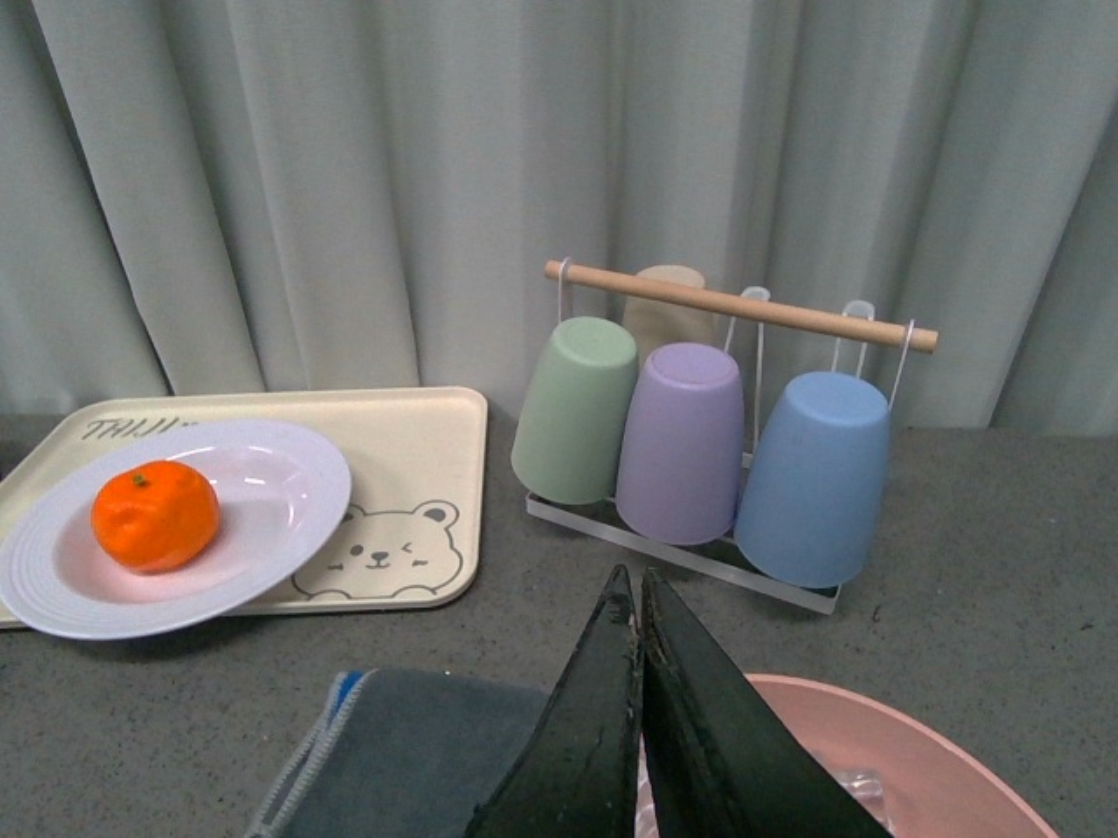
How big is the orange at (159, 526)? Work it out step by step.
Physical span ≈ 7.1 cm
Opposite edges: (139, 466), (174, 570)
Span in pixels = √((174 - 139)² + (570 - 466)²) = 110 px
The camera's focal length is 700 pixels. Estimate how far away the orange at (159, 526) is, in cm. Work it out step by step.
Depth = focal length × physical span / span in pixels = 700 × 7.1 / 110 = 45.2 cm
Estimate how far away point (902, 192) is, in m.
0.53
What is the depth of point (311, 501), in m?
0.49
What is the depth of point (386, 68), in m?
0.50
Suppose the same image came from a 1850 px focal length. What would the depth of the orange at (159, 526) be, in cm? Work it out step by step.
Depth = focal length × physical span / span in pixels = 1850 × 7.1 / 110 = 119.4 cm
